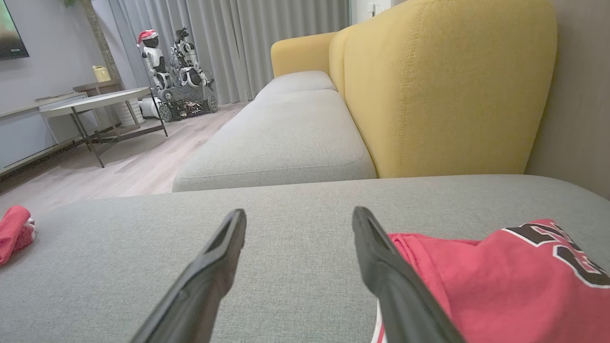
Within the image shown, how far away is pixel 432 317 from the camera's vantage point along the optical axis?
63mm

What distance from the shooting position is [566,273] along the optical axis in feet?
0.64

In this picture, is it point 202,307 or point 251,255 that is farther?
point 251,255

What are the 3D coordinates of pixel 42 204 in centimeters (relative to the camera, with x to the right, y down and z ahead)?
(-156.9, 19.3, 145.8)

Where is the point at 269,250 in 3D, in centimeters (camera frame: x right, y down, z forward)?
(-4.4, 9.8, 31.8)

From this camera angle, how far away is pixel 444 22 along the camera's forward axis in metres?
0.49

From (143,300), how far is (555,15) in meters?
0.79

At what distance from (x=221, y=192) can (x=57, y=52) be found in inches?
133.78

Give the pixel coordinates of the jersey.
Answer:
(514, 286)

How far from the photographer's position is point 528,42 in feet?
1.60

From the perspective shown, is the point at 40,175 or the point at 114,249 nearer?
the point at 114,249

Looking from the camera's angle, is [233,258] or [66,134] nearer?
[233,258]

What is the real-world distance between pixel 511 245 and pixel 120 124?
391.9cm

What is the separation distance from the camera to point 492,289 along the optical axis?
0.19 meters

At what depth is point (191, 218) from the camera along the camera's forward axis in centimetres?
41.4

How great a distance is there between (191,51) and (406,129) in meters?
3.40

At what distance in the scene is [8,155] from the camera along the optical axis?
1.76 metres

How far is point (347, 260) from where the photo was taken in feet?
0.95
